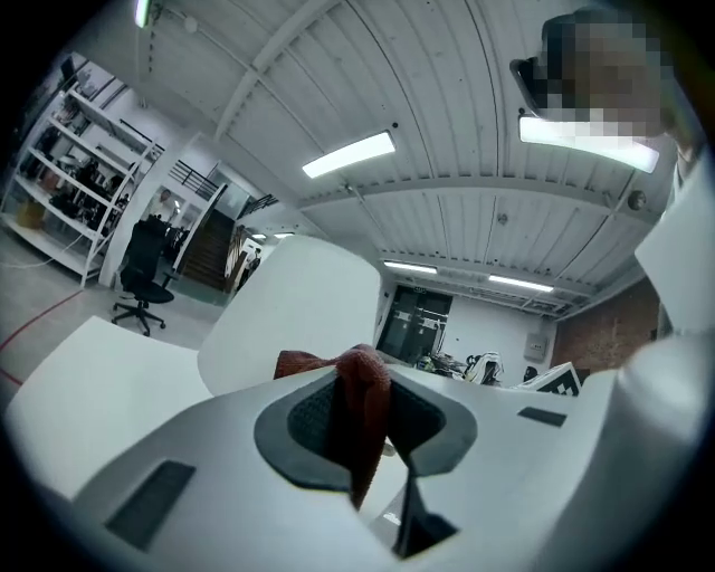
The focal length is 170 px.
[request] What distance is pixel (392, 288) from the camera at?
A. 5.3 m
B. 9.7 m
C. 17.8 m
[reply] A.
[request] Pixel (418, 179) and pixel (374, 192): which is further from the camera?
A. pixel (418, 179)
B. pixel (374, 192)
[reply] B.
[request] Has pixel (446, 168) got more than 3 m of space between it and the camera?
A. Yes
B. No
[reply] B.
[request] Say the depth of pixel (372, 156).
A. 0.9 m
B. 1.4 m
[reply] B.
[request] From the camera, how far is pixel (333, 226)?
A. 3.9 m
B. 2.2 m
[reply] A.
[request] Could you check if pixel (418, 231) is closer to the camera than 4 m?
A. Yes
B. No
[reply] A.
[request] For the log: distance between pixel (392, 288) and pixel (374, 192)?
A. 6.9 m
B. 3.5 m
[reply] B.
